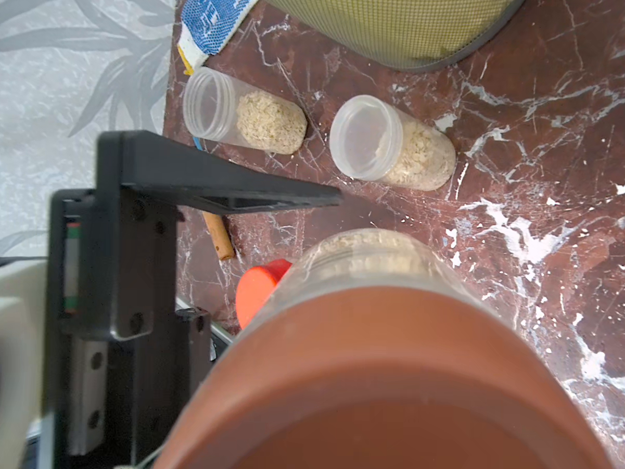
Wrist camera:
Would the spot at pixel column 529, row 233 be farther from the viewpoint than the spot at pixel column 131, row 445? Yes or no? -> yes
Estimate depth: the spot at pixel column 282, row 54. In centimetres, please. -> 47.6
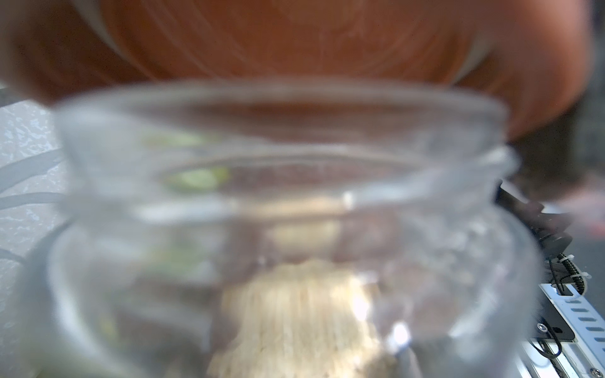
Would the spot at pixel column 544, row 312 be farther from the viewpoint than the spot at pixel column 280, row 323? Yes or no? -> yes
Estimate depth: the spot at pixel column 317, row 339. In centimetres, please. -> 6.9
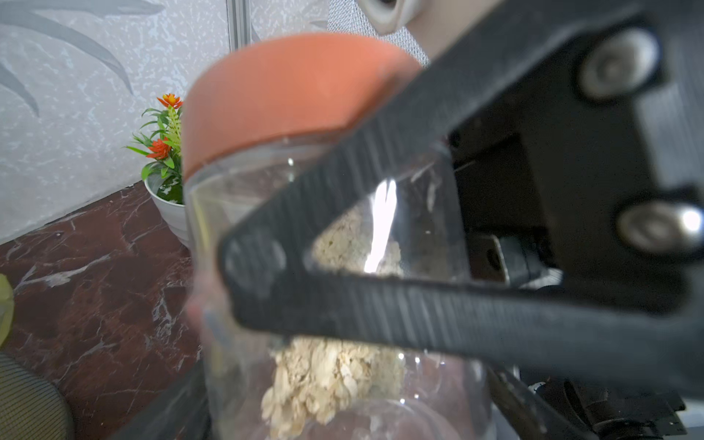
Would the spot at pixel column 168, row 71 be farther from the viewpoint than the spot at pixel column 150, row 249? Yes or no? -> yes
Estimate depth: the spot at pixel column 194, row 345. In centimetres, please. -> 30.7
